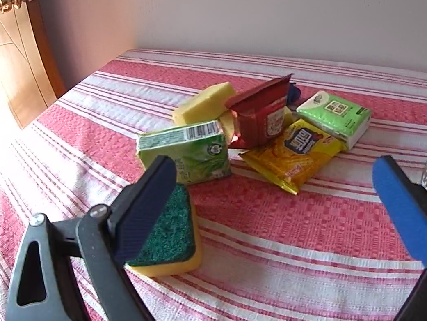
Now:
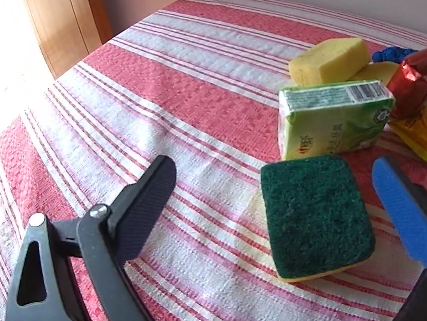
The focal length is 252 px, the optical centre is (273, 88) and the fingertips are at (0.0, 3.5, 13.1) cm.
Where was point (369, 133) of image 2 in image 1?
[213, 164]
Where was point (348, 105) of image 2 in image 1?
[180, 143]
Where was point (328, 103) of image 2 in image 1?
[165, 143]
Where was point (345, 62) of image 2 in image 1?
[207, 106]
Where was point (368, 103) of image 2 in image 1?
[197, 140]
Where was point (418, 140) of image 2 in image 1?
[268, 167]
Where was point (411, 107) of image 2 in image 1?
[254, 139]
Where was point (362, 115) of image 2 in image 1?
[195, 150]
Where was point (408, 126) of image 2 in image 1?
[257, 156]
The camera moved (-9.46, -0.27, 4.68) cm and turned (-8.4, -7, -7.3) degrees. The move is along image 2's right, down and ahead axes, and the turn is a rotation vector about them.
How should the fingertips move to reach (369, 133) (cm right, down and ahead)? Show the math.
Match in image 1: (213, 164)
Lens distortion: too large to triangulate
Depth ≈ 16.5 cm
Right of the camera ≈ 6.7 cm
Down from the camera ≈ 3.1 cm
From the fingertips = (right, down, depth) - fingertips = (6.7, 3.1, 16.5) - (0.0, 3.5, 13.1) = (6.7, -0.4, 3.4) cm
Between the fingers? no
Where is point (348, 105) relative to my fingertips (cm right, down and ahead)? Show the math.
Match in image 1: (180, 143)
Lens distortion: too large to triangulate
Depth ≈ 14.4 cm
Right of the camera = (x - centre x) × depth / focal length = (348 - 273) × 14.4 / 252 = 4.3 cm
Down from the camera = (y - centre y) × depth / focal length = (105 - 88) × 14.4 / 252 = 1.0 cm
From the fingertips = (right, down, depth) - fingertips = (4.3, 1.0, 14.4) - (0.0, 3.5, 13.1) = (4.3, -2.5, 1.3) cm
Between the fingers? no
